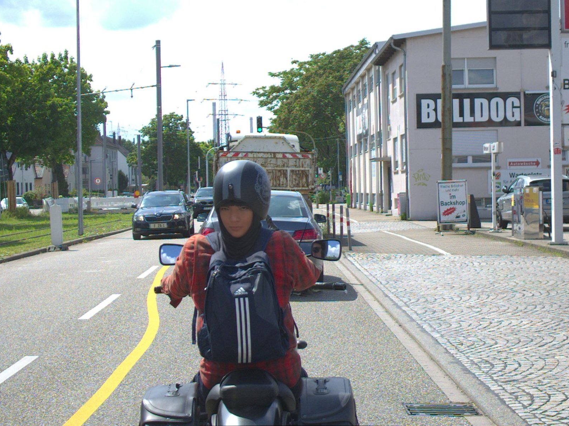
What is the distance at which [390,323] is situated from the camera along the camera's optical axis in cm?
1393

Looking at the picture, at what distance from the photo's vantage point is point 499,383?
9464 millimetres

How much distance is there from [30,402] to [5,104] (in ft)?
179

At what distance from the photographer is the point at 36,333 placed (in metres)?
13.0

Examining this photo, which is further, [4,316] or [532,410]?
[4,316]

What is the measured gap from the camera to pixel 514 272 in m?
20.1

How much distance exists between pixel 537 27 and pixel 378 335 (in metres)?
14.3

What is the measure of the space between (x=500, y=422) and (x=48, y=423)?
2.99 metres

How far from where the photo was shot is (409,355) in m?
11.3

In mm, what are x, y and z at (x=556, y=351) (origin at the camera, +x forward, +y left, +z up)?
(10801, -2415, -1224)

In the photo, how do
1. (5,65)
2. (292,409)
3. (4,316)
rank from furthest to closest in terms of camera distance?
(5,65) > (4,316) > (292,409)

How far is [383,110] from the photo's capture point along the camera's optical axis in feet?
220

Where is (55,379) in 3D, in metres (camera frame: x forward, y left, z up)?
(9.84, 1.85, -1.34)

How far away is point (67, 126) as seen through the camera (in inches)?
2954

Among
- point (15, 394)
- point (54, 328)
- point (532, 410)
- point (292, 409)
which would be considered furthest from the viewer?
point (54, 328)

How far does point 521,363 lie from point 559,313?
3706 mm

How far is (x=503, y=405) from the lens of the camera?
338 inches

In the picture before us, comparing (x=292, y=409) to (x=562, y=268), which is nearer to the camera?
(x=292, y=409)

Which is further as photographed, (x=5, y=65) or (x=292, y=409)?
(x=5, y=65)

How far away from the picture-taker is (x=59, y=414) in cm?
839

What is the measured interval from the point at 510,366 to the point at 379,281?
9013 millimetres

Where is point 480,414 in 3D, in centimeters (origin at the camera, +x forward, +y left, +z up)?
(851, -137, -140)

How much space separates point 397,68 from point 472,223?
25511 millimetres
